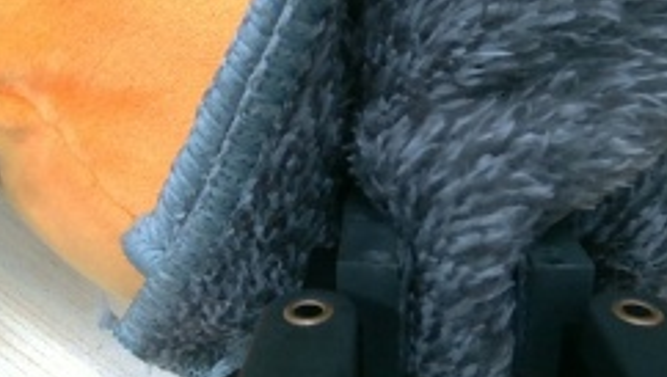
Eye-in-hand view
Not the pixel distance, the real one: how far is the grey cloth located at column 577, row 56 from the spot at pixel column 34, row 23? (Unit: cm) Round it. Roughly 8 cm.
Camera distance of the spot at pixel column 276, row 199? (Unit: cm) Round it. Roughly 8 cm.
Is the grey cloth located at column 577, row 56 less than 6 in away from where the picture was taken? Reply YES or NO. YES.
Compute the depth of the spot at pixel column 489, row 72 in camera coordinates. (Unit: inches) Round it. Roughly 3 in.
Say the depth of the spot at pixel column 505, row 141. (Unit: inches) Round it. Roughly 3 in.
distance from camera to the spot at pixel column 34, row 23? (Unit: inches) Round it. Roughly 4 in.
